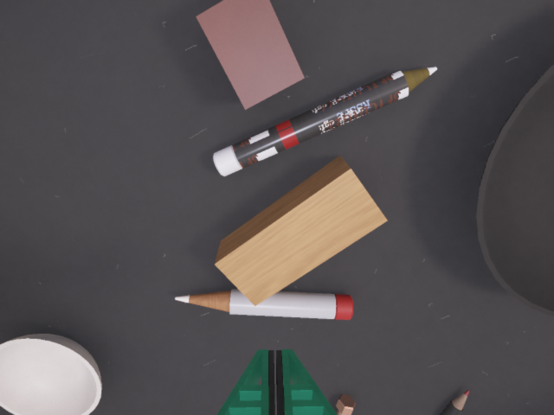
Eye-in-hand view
Is it a move to the right to line the TCP up with the bowl seen at (x=48, y=376)? True or false?
false
From the jaws, how far left or right is the block seen at (x=251, y=48)? Report lengths in cm.
left: 0.9
How do I get my jaws over to the marker seen at (x=319, y=119)? Need all three directions. Report lengths in cm.
right: 2.6 / up: 7.2 / forward: 9.2
What's the lateral misalignment of the marker seen at (x=278, y=304) relative to the jaws? Report lengths in cm.
right: 0.4
Is the block seen at (x=299, y=232) located at the right of the gripper, in this picture? True or false?
true
How far past the fingertips, in the pointing direction, is the block seen at (x=251, y=48)? Report lengths in cm. Digits only.
7.4
How far must you still advance to be level with the block seen at (x=299, y=232)? Report lengths in cm. Digits only.
7.6
